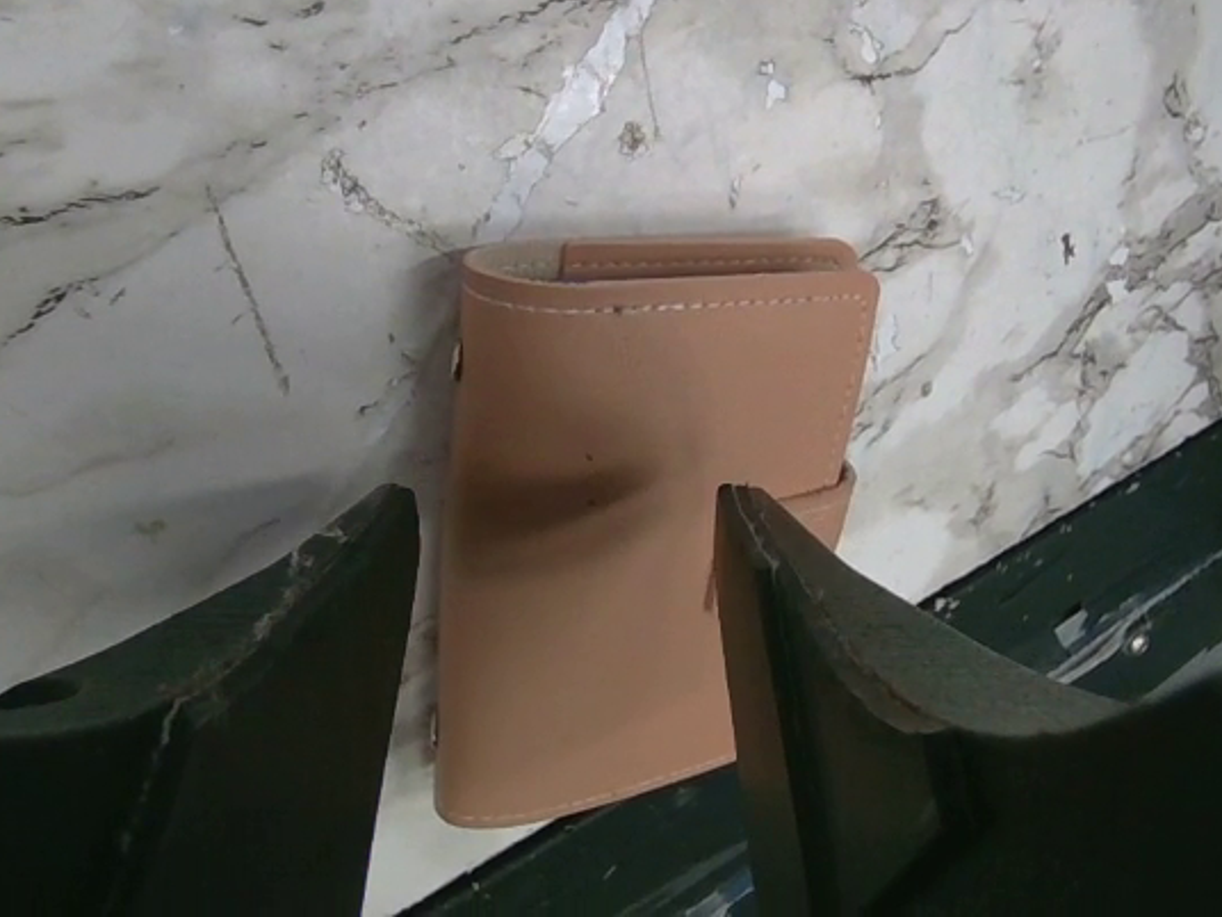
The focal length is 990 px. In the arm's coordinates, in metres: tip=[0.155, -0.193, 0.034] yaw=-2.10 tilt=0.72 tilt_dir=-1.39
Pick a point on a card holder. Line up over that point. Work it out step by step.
Card holder: at (660, 368)
Going straight down, the gripper lands at: (549, 488)
Offset right in the image ≈ 0.018 m
Offset up in the image ≈ 0.017 m
Image right, in the arm's axes = (cos(yaw), sin(yaw)) = (cos(-2.10), sin(-2.10)) = (-0.505, -0.863)
Image up, in the arm's axes = (-sin(yaw), cos(yaw)) = (0.863, -0.505)
Move = offset right × image right + offset up × image up = 0.018 × (-0.505, -0.863) + 0.017 × (0.863, -0.505) = (0.006, -0.024) m
New position = tip + move = (0.155, -0.193) + (0.006, -0.024) = (0.161, -0.217) m
Length of the move = √(0.006² + (-0.024)²) = 0.025 m
Lined up already (within 0.02 m)? 0.025 ≥ 0.02, so no
